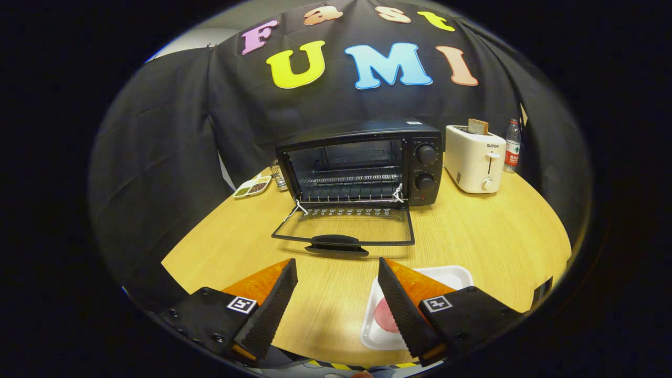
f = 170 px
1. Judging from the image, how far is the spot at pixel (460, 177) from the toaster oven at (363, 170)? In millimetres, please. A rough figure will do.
285
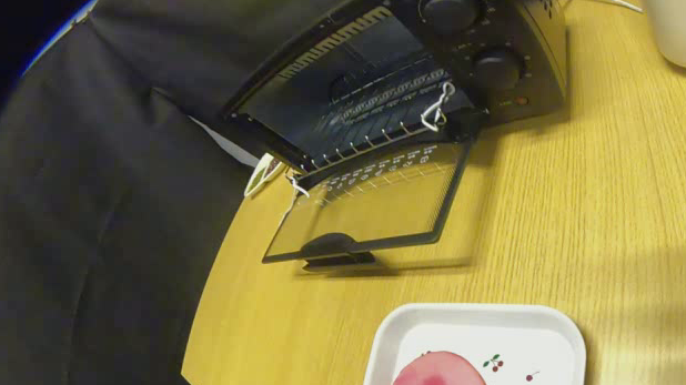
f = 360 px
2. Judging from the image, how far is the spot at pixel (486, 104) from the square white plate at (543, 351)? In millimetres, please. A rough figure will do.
234
